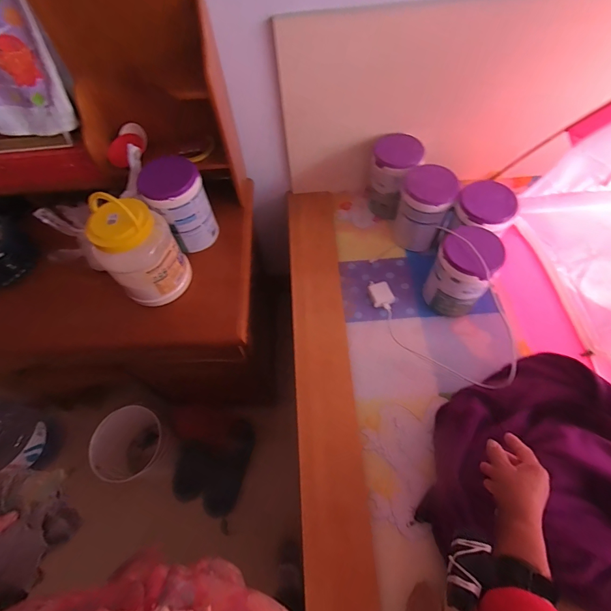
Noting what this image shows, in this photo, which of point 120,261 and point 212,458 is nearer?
point 120,261

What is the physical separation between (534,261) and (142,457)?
1.444 m

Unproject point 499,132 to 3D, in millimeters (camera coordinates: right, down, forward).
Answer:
(563, -507, 1047)

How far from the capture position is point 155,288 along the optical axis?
0.778 metres

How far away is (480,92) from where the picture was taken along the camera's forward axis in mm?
1005

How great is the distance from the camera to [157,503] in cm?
130.3

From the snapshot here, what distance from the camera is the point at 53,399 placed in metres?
1.431

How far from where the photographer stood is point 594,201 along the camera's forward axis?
1024 millimetres

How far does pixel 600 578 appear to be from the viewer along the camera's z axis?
54.4 cm

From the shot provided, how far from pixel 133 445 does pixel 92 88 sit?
1190mm

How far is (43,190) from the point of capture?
99.1cm

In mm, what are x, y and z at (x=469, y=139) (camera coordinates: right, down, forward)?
(489, -499, 1075)

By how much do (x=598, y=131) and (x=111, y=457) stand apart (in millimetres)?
1618

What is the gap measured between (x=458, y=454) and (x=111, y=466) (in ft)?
3.866

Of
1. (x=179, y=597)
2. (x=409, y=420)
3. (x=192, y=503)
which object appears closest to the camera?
(x=179, y=597)

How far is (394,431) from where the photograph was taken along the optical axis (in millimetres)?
778

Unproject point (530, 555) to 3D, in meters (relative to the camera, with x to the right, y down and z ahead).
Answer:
(0.247, 0.274, 0.413)

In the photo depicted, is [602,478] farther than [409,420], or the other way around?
[409,420]

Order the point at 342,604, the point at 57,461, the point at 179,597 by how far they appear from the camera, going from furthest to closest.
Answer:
the point at 57,461, the point at 342,604, the point at 179,597

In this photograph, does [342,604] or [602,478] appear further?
[342,604]

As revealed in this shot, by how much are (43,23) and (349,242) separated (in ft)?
2.678

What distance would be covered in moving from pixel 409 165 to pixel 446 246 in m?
0.267

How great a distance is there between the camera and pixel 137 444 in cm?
139.1
